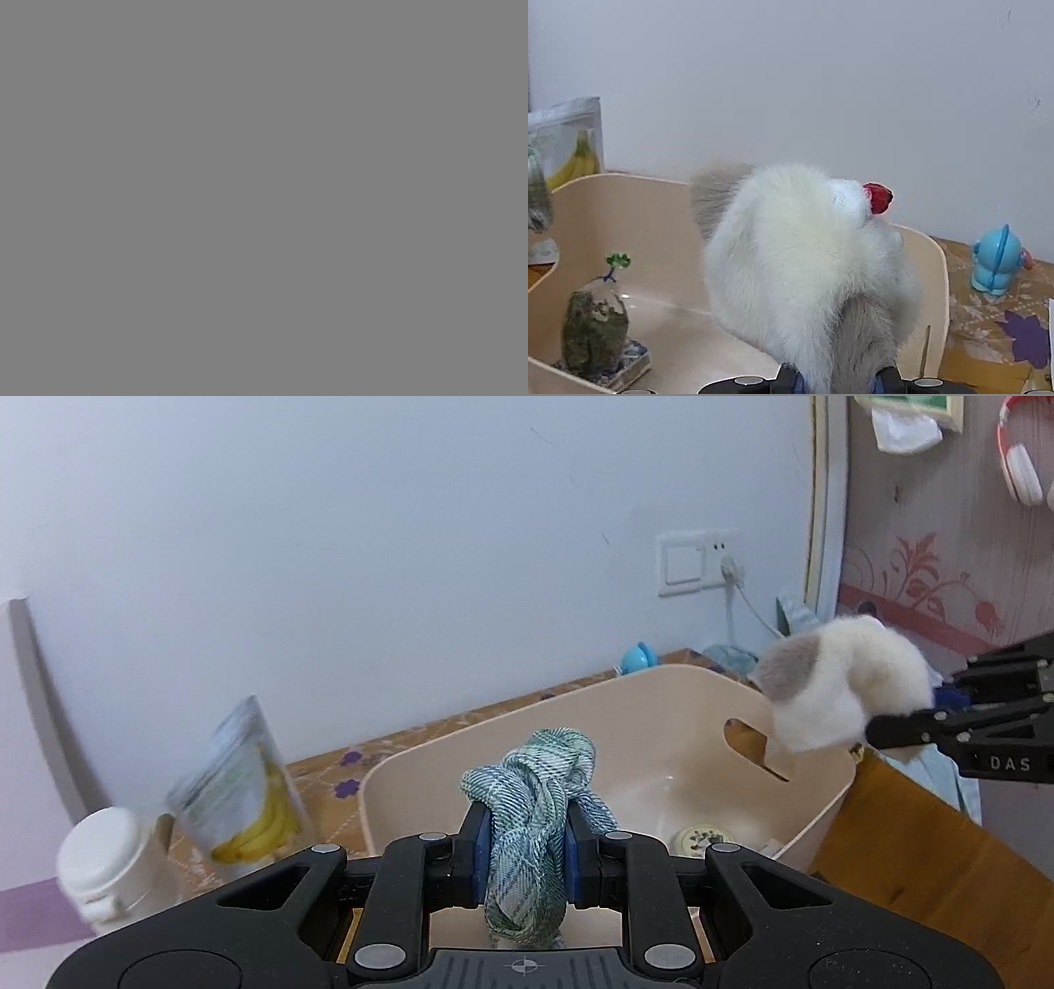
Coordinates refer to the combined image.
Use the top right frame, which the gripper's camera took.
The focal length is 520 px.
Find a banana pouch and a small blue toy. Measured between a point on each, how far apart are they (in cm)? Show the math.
Banana pouch: pixel (570, 141), depth ≈ 45.8 cm
Small blue toy: pixel (999, 258), depth ≈ 48.8 cm
Offset across the image ≈ 43.7 cm
Depth offset = 48.8 - 45.8 = 3.0 cm
Total distance = sqrt(offset across the image^2 + depth offset^2) = sqrt(43.7^2 + 3.0^2) = 43.8 cm
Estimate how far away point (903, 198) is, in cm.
60.2
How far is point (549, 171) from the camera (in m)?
0.45
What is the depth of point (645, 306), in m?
0.43
